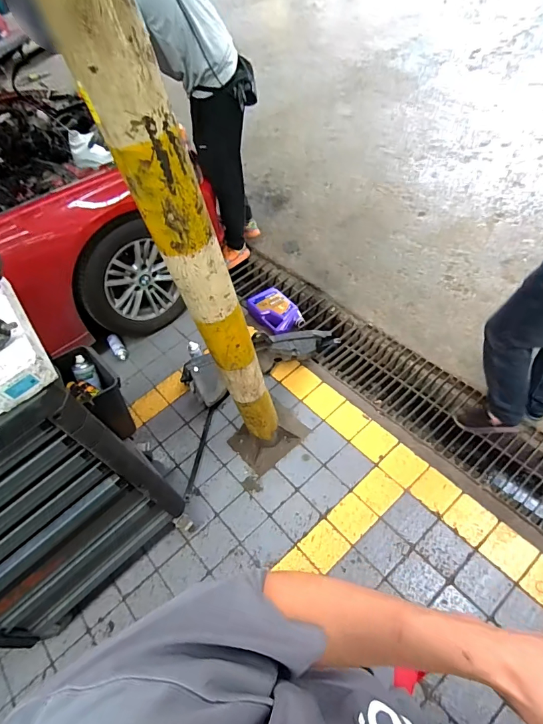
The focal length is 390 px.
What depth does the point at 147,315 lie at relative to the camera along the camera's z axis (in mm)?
2224

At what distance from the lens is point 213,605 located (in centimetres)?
28.3

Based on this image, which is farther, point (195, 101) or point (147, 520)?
point (195, 101)

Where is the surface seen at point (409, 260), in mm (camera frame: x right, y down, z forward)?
(830, -591, 2410)

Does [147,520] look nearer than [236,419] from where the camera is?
Yes

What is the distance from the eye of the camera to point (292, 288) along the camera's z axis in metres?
2.49

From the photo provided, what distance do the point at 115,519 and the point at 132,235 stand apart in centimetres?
134.5

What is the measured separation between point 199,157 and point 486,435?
74.46 inches

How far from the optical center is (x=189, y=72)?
1.84m

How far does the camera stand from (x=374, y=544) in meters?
1.40

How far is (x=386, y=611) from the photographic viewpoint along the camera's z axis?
336 mm

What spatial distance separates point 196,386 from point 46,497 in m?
0.86

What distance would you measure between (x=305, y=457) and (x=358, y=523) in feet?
1.17

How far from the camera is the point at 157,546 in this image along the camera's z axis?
1511 mm

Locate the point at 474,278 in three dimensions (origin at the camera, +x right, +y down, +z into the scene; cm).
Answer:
(114.0, -44.9, 223.3)

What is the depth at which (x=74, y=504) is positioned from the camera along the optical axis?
3.398 feet

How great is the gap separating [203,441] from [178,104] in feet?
6.23

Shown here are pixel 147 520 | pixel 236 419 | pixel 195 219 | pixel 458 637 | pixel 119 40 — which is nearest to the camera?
pixel 458 637

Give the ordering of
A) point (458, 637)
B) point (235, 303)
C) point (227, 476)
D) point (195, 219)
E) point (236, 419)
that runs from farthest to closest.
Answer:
point (236, 419), point (227, 476), point (235, 303), point (195, 219), point (458, 637)

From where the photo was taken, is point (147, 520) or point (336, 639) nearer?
point (336, 639)

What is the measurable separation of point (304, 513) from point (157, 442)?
76.5 centimetres

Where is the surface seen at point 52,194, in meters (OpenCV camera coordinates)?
(-0.958, -0.716, 1.822)

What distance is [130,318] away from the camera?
7.116 feet
